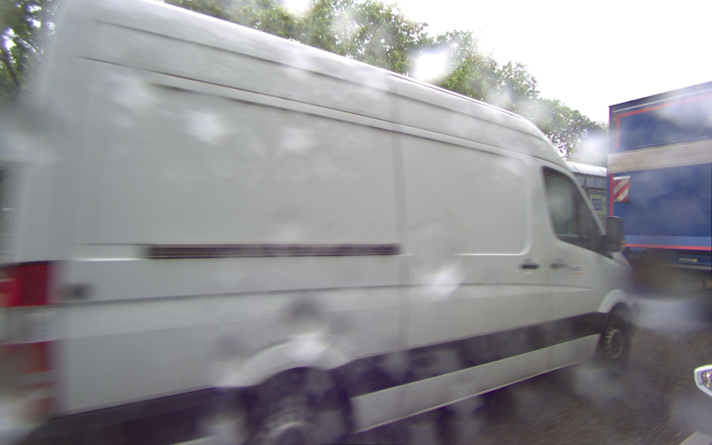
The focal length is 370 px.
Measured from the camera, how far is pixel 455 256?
2.56 metres

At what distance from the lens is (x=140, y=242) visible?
1.58 m

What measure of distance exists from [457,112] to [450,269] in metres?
1.13

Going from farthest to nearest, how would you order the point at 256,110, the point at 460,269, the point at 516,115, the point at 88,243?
the point at 516,115
the point at 460,269
the point at 256,110
the point at 88,243

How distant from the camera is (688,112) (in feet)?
20.5

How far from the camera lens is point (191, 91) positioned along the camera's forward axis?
1745 mm

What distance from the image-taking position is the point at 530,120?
3.14 m

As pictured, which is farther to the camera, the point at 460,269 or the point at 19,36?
the point at 460,269

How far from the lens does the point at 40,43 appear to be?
1.42 meters

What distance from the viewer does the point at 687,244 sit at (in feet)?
20.0

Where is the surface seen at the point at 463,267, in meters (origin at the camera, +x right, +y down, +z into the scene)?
(0.75, 0.29, 2.60)

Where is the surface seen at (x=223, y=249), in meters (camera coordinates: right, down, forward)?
(-0.65, 0.11, 1.74)

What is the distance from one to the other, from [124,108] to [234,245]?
2.39ft

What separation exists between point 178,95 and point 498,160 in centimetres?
229

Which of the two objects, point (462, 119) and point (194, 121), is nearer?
point (194, 121)

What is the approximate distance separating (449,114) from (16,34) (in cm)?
238

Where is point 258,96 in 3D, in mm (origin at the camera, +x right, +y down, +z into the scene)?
(-526, -646, 1915)

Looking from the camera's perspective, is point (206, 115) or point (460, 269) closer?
point (206, 115)

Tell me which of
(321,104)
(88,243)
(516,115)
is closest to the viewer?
(88,243)

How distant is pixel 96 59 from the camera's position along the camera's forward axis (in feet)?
5.13

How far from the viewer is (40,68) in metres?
1.43

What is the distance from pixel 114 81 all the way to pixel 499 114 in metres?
2.63

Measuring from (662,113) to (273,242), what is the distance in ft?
24.3
